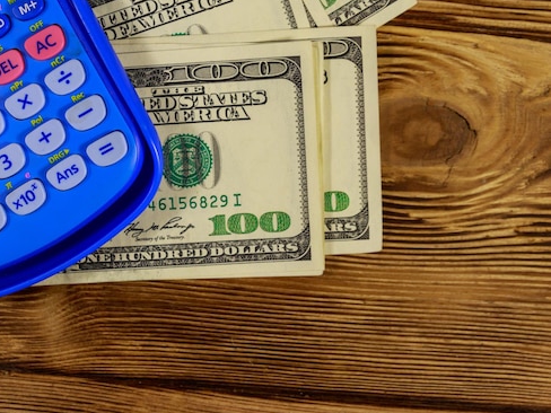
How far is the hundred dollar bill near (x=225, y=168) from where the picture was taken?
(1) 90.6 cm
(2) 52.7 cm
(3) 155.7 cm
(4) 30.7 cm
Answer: (4)
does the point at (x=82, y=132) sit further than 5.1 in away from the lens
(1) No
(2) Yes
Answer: (2)
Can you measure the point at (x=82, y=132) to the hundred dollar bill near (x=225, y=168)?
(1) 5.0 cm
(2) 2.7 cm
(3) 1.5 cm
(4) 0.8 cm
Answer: (1)
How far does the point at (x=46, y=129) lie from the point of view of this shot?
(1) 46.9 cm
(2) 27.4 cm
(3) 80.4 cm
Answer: (2)
